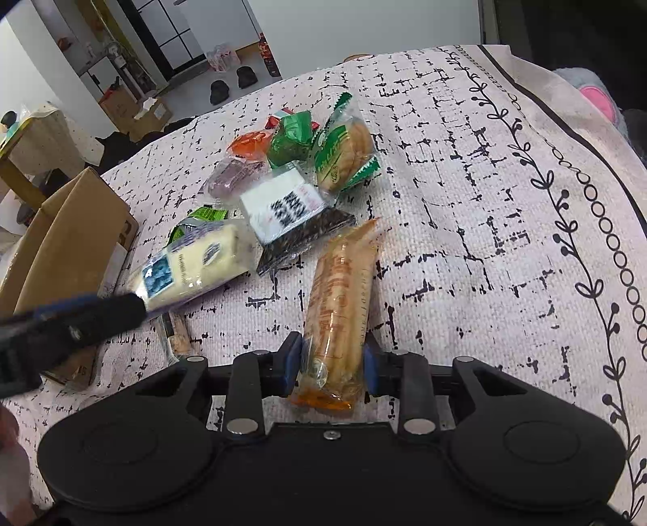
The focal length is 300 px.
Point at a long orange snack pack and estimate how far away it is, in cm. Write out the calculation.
Pixel: (340, 308)
Opposite edges: (308, 308), (367, 318)
Apparent size = sqrt((367 - 308)^2 + (318 - 308)^2) = 60 px
Actual size ≈ 2.8 cm
Depth = focal length * actual size / apparent size = 300 * 2.8 / 60 = 14.0 cm
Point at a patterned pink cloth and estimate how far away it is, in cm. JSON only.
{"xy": [485, 202], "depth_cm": 17.2}
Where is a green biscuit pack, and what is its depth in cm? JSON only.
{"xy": [346, 147], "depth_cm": 18.6}
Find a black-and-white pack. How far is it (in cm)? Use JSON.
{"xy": [293, 218], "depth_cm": 18.9}
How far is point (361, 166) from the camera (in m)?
0.186
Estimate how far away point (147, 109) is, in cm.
148.3
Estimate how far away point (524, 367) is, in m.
0.120
